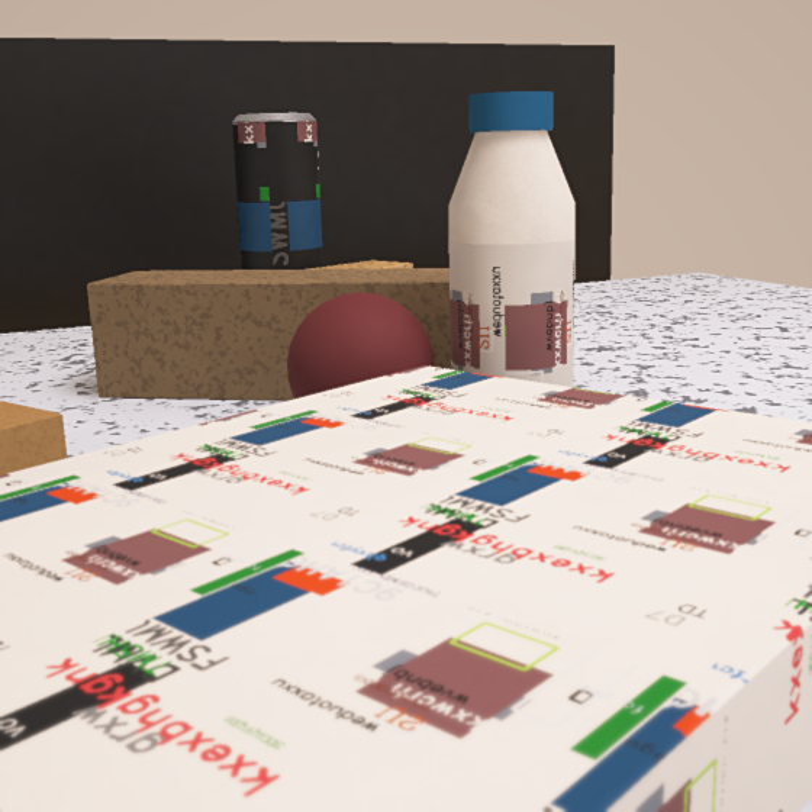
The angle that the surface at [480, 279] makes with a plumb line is 0°.
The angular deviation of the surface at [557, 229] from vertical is 0°.
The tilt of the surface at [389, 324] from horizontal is 48°.
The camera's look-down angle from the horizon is 14°.
